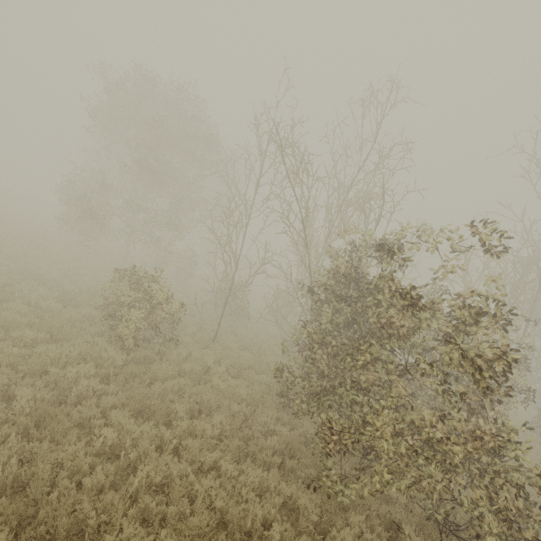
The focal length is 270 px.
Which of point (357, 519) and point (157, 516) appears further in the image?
point (357, 519)

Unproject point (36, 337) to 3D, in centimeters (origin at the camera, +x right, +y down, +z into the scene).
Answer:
(-694, 200, 803)

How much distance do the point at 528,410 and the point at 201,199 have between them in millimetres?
30601

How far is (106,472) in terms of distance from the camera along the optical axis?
4.89 meters

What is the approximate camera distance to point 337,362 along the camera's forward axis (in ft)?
22.5

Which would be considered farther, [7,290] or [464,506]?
[7,290]

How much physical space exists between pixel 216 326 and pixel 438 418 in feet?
33.7

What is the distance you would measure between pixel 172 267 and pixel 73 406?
76.1 ft

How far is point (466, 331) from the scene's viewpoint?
15.8 feet

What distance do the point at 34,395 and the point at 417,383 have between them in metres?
10.5

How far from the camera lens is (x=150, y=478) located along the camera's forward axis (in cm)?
491

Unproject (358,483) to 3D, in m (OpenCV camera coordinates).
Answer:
(1.65, 3.98, 5.04)

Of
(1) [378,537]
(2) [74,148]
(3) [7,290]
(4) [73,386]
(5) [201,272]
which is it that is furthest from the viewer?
(2) [74,148]

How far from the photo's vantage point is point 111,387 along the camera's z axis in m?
7.14

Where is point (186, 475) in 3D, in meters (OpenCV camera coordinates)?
(-1.71, 4.17, 5.50)

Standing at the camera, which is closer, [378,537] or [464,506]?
[464,506]

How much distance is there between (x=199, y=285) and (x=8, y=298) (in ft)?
56.0

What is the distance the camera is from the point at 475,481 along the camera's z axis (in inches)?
214

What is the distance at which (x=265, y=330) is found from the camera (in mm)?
17828

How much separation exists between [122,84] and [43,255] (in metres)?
13.1

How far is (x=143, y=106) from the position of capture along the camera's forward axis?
2033 cm

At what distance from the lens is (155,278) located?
414 inches

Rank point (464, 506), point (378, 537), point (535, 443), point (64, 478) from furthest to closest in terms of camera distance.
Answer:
point (535, 443)
point (378, 537)
point (464, 506)
point (64, 478)
